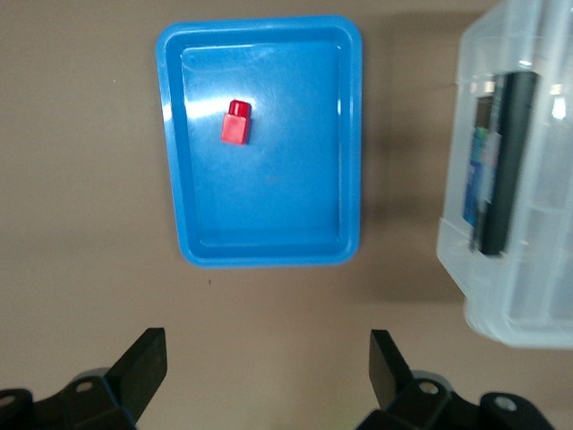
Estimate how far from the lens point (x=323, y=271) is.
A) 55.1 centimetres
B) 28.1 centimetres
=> A
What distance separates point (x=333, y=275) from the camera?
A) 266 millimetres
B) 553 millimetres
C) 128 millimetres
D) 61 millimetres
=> B
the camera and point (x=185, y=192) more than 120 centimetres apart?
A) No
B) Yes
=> A
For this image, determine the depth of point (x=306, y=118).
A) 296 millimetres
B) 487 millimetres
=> B
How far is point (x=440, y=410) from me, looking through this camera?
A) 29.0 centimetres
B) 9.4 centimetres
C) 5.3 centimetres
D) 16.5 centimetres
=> B
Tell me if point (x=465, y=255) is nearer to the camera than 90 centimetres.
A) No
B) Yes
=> B
